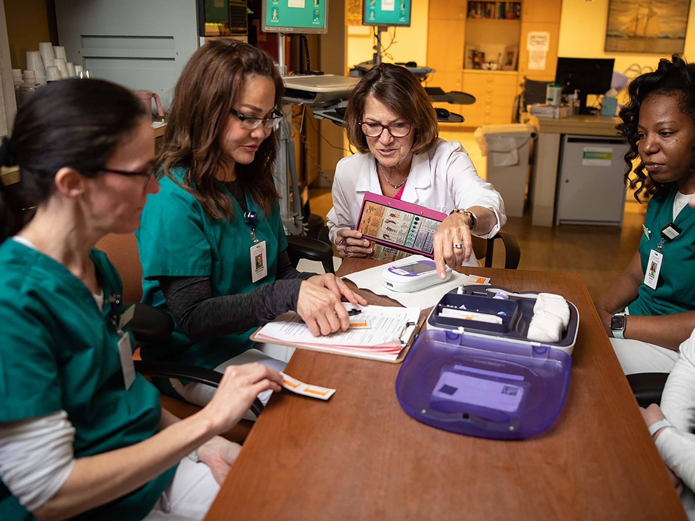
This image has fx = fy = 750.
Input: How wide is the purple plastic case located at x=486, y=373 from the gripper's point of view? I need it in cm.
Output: Roughly 27.6 cm
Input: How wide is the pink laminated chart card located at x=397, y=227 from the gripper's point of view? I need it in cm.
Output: Roughly 19.0 cm
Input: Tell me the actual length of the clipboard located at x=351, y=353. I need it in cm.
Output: Roughly 31.0 cm
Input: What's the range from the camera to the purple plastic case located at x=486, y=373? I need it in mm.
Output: Roughly 1209 mm
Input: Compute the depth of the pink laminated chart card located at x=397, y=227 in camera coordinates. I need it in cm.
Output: Roughly 183.9 cm
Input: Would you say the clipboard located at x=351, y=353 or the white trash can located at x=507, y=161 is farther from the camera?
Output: The white trash can
